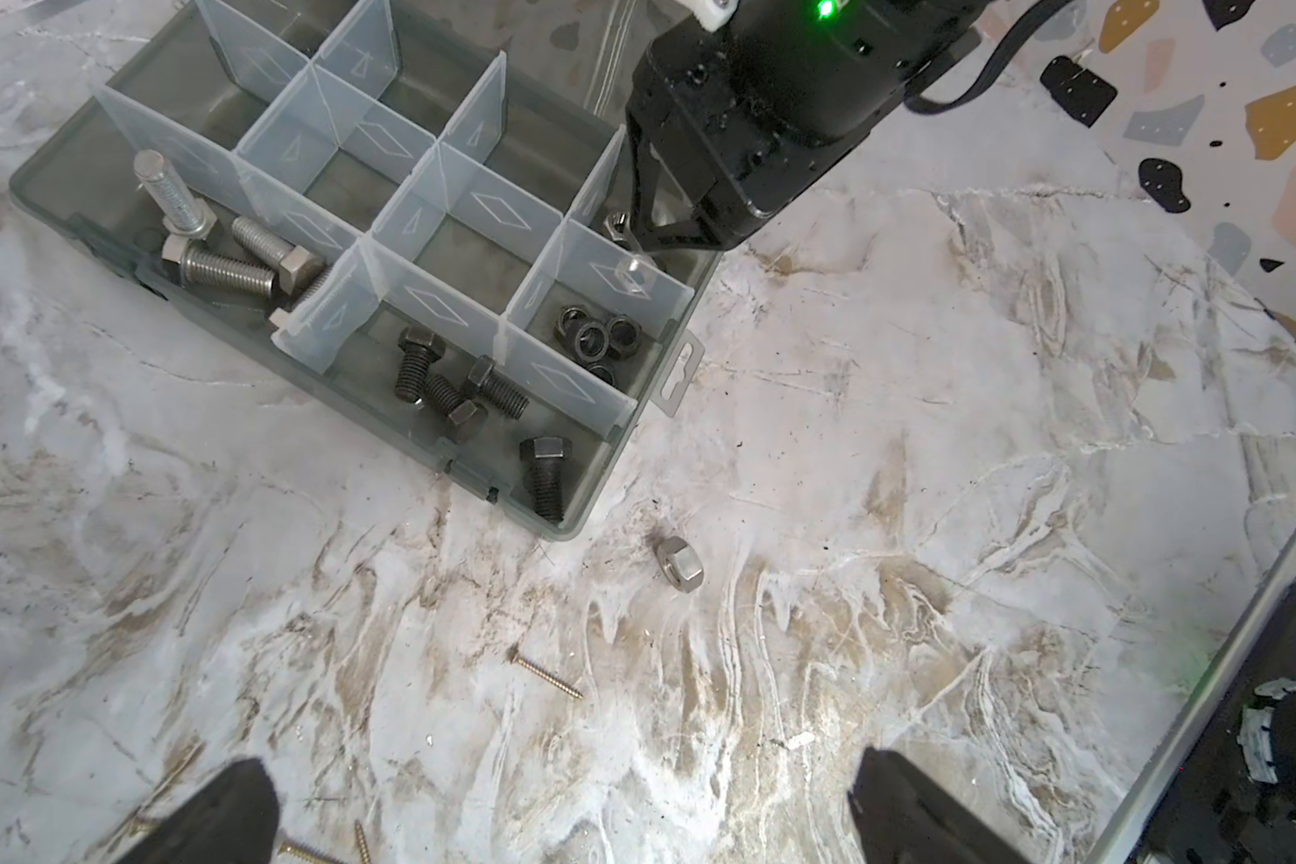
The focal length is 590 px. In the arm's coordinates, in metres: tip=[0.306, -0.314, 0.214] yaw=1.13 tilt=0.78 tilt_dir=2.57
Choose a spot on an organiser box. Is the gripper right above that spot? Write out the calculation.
Organiser box: pixel (52, 180)
Going straight down, the gripper lands at: (509, 703)
Gap right in the picture: about -0.221 m
Gap up in the picture: about 0.220 m
Picture right, in the arm's axes = (cos(yaw), sin(yaw)) = (cos(1.13), sin(1.13)) = (0.427, 0.904)
Picture up, in the arm's axes = (-sin(yaw), cos(yaw)) = (-0.904, 0.427)
Move = gap right * picture right + gap up * picture up = -0.221 * (0.427, 0.904) + 0.220 * (-0.904, 0.427) = (-0.293, -0.106) m
New position = tip + move = (0.306, -0.314) + (-0.293, -0.106) = (0.013, -0.420) m
Length of the move = sqrt((-0.293)^2 + (-0.106)^2) = 0.312 m
Lined up (within 0.02 m)? 0.312 >= 0.02, so no
